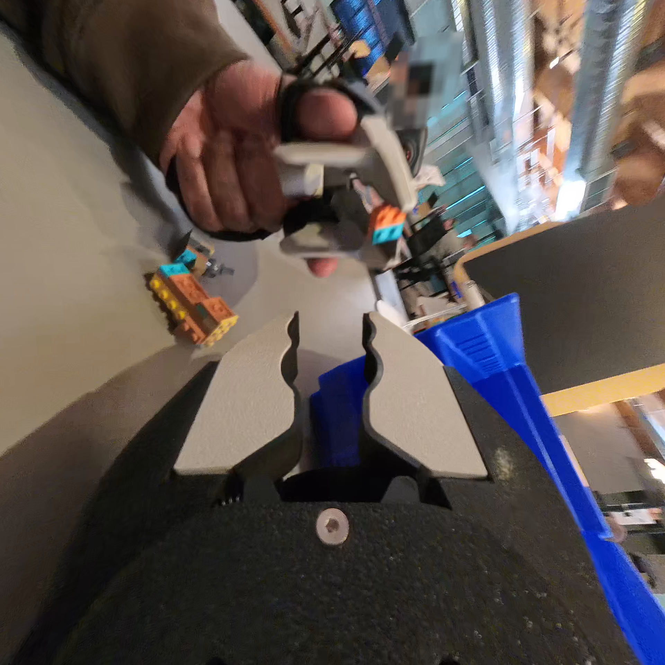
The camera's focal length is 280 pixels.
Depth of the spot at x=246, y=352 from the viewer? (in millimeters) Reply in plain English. The estimated depth of the spot at x=246, y=352 from the camera is 98 mm.
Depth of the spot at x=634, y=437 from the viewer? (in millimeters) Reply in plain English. The estimated depth of the spot at x=634, y=437 from the camera is 4909 mm.
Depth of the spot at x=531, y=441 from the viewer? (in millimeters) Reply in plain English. The estimated depth of the spot at x=531, y=441 from the camera is 364 mm.
